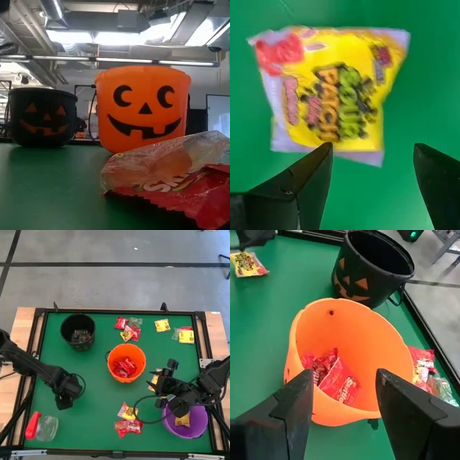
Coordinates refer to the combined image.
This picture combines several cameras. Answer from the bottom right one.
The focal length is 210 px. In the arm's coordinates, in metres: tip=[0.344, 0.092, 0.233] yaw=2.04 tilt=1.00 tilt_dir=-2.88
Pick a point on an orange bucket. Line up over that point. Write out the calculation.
Orange bucket: at (344, 356)
Spot straight below the gripper: (283, 449)
Error right in the image ≈ 0.088 m
Error up in the image ≈ 0.153 m
Image right, in the arm's axes = (cos(yaw), sin(yaw)) = (cos(2.04), sin(2.04)) = (-0.452, 0.892)
Image up, in the arm's axes = (-sin(yaw), cos(yaw)) = (-0.892, -0.452)
Move = error right × image right + error up × image up = 0.088 × (-0.452, 0.892) + 0.153 × (-0.892, -0.452) = (-0.176, 0.009) m
Target = tip + move = (0.344, 0.092) + (-0.176, 0.009) = (0.168, 0.101) m
Distance to move = √((-0.176)² + 0.009²) = 0.176 m
Lined up before the move (within 0.02 m)? 0.176 ≥ 0.02, so no
